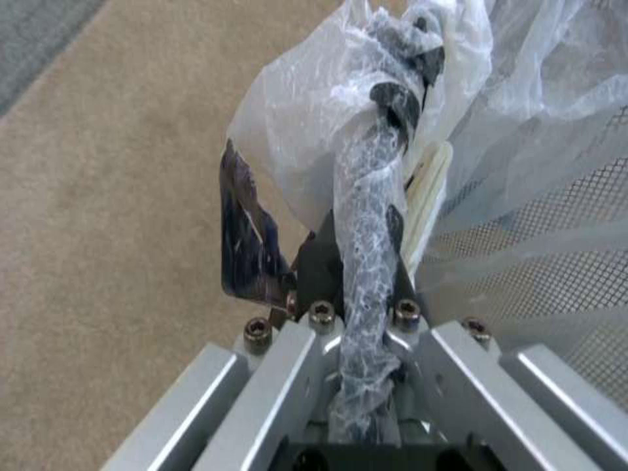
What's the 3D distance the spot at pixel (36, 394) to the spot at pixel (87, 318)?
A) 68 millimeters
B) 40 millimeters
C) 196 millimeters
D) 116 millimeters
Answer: A) 68 millimeters
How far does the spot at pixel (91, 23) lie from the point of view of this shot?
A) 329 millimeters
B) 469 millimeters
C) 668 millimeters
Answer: B) 469 millimeters
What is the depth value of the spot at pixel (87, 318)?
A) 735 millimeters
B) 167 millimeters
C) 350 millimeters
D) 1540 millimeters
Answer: C) 350 millimeters
